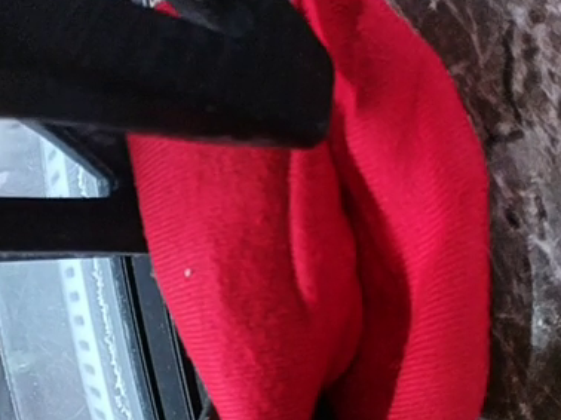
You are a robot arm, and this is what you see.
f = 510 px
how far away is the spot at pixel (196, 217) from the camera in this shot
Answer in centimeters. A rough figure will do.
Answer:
Looks like 7 cm.
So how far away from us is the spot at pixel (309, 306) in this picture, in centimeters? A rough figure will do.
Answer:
I'd say 7 cm.
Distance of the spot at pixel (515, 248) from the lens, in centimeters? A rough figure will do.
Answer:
Somewhere near 6 cm.
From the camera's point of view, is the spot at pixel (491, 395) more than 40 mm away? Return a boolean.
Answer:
True
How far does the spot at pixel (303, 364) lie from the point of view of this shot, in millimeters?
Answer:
The depth is 67 mm.
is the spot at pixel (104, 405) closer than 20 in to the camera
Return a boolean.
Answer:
True
